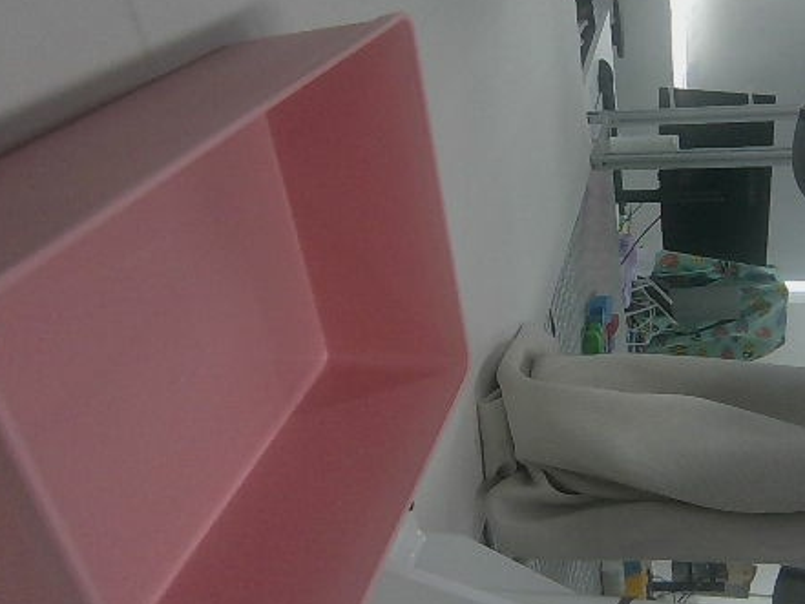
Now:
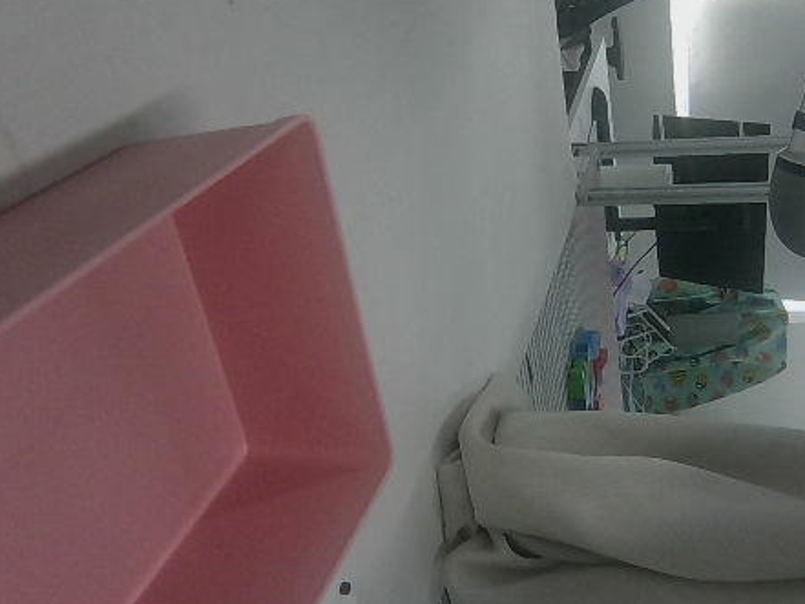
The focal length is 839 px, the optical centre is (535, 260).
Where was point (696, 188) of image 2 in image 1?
[706, 153]
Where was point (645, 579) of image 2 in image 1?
[681, 512]
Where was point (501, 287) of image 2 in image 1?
[528, 239]
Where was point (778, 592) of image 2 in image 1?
out of view
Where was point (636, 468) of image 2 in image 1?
[672, 404]
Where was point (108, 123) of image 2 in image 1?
[213, 21]
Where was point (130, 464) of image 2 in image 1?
[233, 353]
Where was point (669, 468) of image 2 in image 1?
[704, 404]
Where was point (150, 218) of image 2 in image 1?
[295, 82]
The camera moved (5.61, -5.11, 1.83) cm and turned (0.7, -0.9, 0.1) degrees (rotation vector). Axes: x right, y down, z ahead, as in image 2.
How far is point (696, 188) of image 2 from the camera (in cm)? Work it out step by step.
In image 1: (706, 153)
Lens distortion: small
Corrected for the turn = (706, 153) rotated by (-0.7, 0.9, -0.1) degrees = (719, 163)
Parallax in y = 163 − 188 = -25 px
Pixels from centre = 163 − 260 = -97 px
Depth = (focal length × move down − pixels from centre × move ahead) / parallax = (839 × (-5.11) − (-97) × 1.83) / (-25) = (-4287.29 − (-177.51)) / (-25) = -4109.78 / (-25) = 164.4 cm
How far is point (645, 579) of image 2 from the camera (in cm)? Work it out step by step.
In image 1: (681, 512)
Lens distortion: small
Corrected for the turn = (681, 512) rotated by (-0.7, 0.9, -0.1) degrees = (696, 524)
Parallax in y = 524 − 579 = -55 px
Pixels from centre = 524 − 260 = 264 px
Depth = (focal length × move down − pixels from centre × move ahead) / parallax = (839 × (-5.11) − 264 × 1.83) / (-55) = (-4287.29 − 483.12) / (-55) = -4770.41 / (-55) = 86.7 cm
